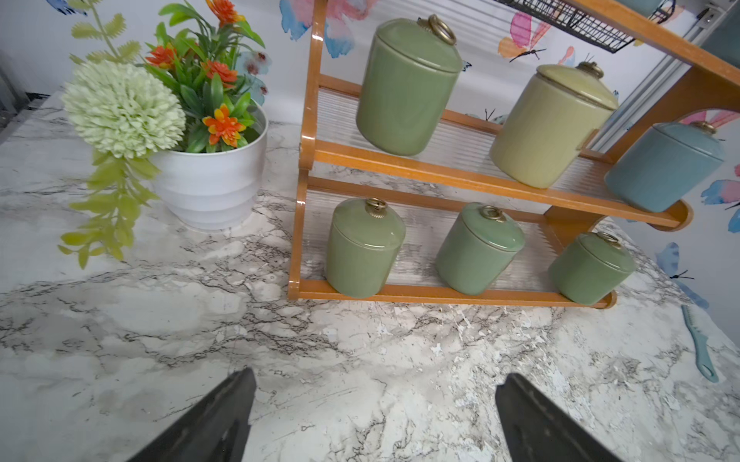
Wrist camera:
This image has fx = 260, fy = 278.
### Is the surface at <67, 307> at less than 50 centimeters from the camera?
yes

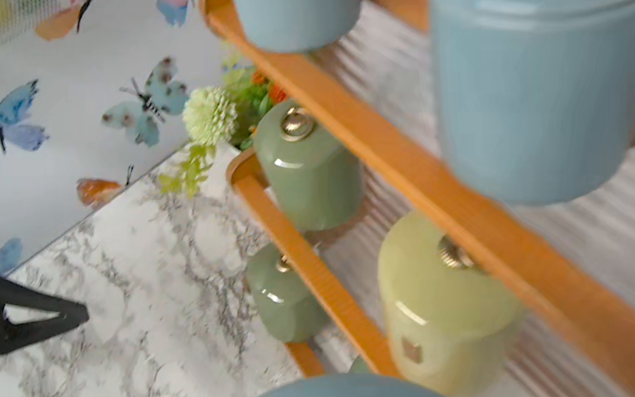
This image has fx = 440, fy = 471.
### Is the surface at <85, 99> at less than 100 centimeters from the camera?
yes

